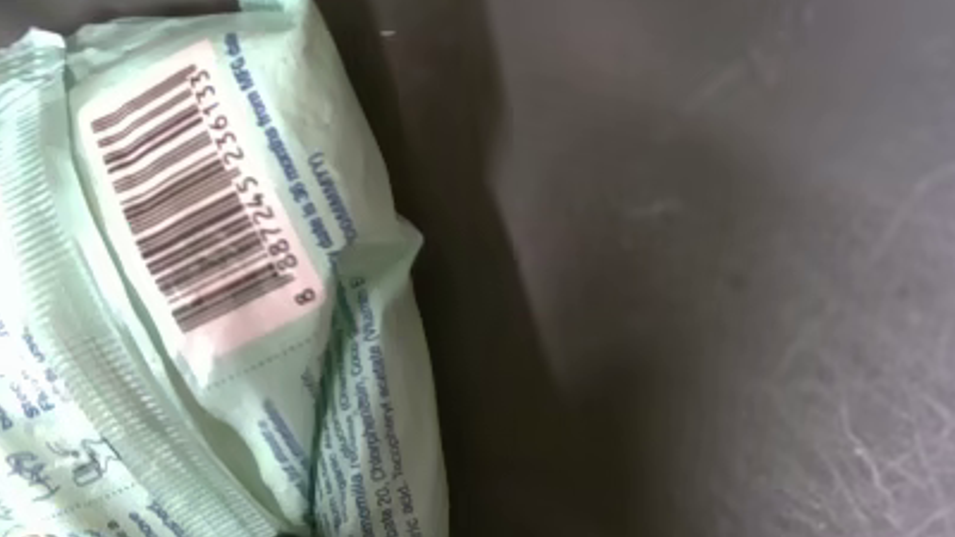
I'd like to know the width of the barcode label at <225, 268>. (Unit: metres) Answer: 0.017 metres.
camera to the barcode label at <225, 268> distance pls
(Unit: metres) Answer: 0.085 metres.
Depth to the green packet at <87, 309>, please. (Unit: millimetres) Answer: 87 millimetres.
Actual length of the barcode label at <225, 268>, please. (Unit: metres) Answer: 0.031 metres.
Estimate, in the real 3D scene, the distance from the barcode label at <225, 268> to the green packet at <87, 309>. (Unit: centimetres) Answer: 1.7 centimetres.
